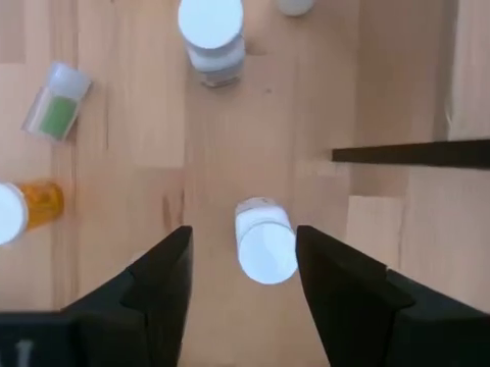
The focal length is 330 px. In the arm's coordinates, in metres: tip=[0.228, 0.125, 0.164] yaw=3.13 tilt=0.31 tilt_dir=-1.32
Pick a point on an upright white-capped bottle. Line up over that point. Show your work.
Upright white-capped bottle: at (265, 242)
Going straight down, the gripper lands at: (244, 193)
Error right in the image ≈ 0.013 m
Error up in the image ≈ -0.023 m
Image right, in the arm's axes = (cos(yaw), sin(yaw)) = (cos(3.13), sin(3.13)) = (-1.000, 0.012)
Image up, in the arm's axes = (-sin(yaw), cos(yaw)) = (-0.012, -1.000)
Move = error right · image right + error up · image up = 0.013 · (-1.000, 0.012) + (-0.023) · (-0.012, -1.000) = (-0.013, 0.023) m
Target = tip + move = (0.228, 0.125) + (-0.013, 0.023) = (0.215, 0.148) m
Distance to move = √((-0.013)² + 0.023²) = 0.026 m
Lined up before the move (within 0.02 m)? 0.026 ≥ 0.02, so no
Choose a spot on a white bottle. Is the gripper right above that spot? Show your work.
White bottle: at (212, 37)
Going straight down, the gripper lands at: (244, 193)
Error right in the image ≈ -0.020 m
Error up in the image ≈ 0.100 m
Image right, in the arm's axes = (cos(yaw), sin(yaw)) = (cos(3.13), sin(3.13)) = (-1.000, 0.012)
Image up, in the arm's axes = (-sin(yaw), cos(yaw)) = (-0.012, -1.000)
Move = error right · image right + error up · image up = -0.020 · (-1.000, 0.012) + 0.100 · (-0.012, -1.000) = (0.019, -0.100) m
Target = tip + move = (0.228, 0.125) + (0.019, -0.100) = (0.247, 0.025) m
Distance to move = √(0.019² + (-0.100)²) = 0.102 m
Lined up (within 0.02 m)? 0.102 ≥ 0.02, so no
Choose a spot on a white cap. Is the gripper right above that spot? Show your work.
White cap: at (5, 212)
Going straight down, the gripper lands at: (244, 193)
Error right in the image ≈ -0.164 m
Error up in the image ≈ -0.009 m
Image right, in the arm's axes = (cos(yaw), sin(yaw)) = (cos(3.13), sin(3.13)) = (-1.000, 0.012)
Image up, in the arm's axes = (-sin(yaw), cos(yaw)) = (-0.012, -1.000)
Move = error right · image right + error up · image up = -0.164 · (-1.000, 0.012) + (-0.009) · (-0.012, -1.000) = (0.164, 0.007) m
Target = tip + move = (0.228, 0.125) + (0.164, 0.007) = (0.392, 0.132) m
Distance to move = √(0.164² + 0.007²) = 0.164 m
Lined up (within 0.02 m)? 0.164 ≥ 0.02, so no
